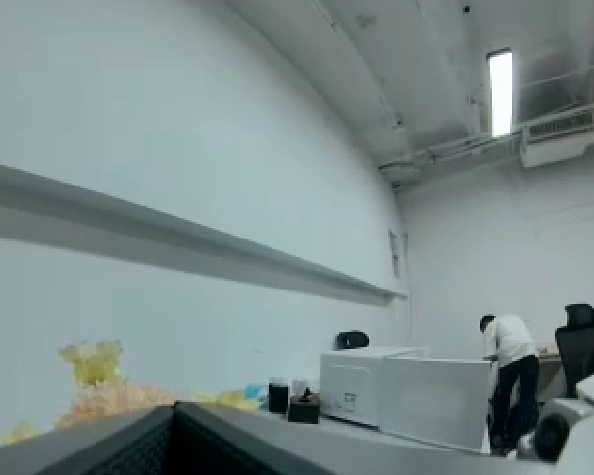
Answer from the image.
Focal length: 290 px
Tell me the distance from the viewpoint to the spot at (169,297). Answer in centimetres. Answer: about 98.1 centimetres
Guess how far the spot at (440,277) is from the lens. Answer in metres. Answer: about 4.165 metres
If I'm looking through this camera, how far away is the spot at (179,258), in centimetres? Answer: about 105.3 centimetres
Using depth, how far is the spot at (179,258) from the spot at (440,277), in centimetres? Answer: about 394.5 centimetres
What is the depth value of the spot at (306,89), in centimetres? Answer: about 235.2 centimetres
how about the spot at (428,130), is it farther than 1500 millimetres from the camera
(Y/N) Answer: Y
